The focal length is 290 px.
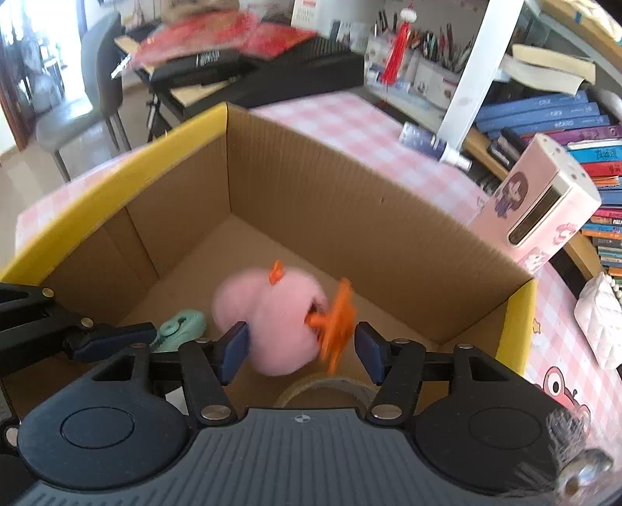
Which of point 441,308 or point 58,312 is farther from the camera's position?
point 441,308

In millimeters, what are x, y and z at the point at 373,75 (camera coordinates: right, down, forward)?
(146, -372, 492)

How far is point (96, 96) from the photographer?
0.877 meters

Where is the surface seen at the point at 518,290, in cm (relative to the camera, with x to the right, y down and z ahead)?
(12.8, 1.9, 13.5)

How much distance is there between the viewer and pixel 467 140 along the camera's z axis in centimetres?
36.7

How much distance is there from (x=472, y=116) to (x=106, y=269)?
1.529 ft

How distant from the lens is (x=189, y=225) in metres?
0.221

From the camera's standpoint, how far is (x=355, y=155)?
1.162 feet

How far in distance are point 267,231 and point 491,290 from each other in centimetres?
18.5

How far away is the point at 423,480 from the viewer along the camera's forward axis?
0.035 meters

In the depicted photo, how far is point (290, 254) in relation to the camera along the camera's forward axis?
0.252 meters

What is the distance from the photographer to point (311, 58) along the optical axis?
0.419 m

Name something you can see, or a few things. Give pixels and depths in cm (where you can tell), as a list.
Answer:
- cartoon girl [512, 193]: 18.4 cm
- tape roll [323, 385]
- open cardboard box [117, 175]: 13.3 cm
- pink fluffy toy [272, 323]: 12.1 cm
- spray bottle [432, 144]: 36.2 cm
- pink checked tablecloth [358, 125]: 40.1 cm

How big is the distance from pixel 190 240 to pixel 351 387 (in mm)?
172

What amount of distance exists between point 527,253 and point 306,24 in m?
0.696

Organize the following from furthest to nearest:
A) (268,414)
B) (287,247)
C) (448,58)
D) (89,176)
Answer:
(448,58), (89,176), (287,247), (268,414)

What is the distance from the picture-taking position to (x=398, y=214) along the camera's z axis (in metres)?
0.161

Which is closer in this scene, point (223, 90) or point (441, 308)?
point (441, 308)
